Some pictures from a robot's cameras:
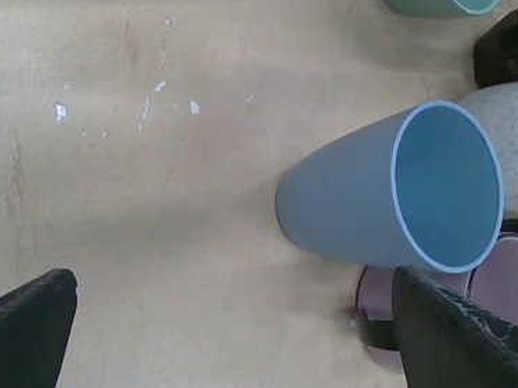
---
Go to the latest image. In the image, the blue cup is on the right.
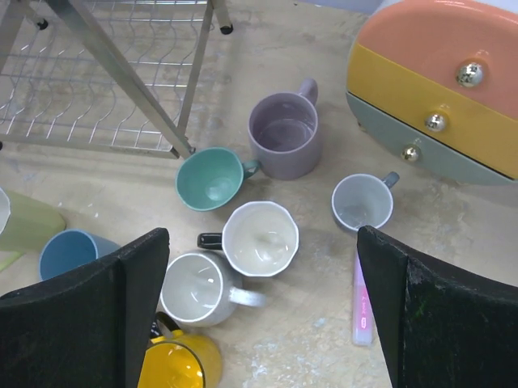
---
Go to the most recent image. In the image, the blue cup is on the left.
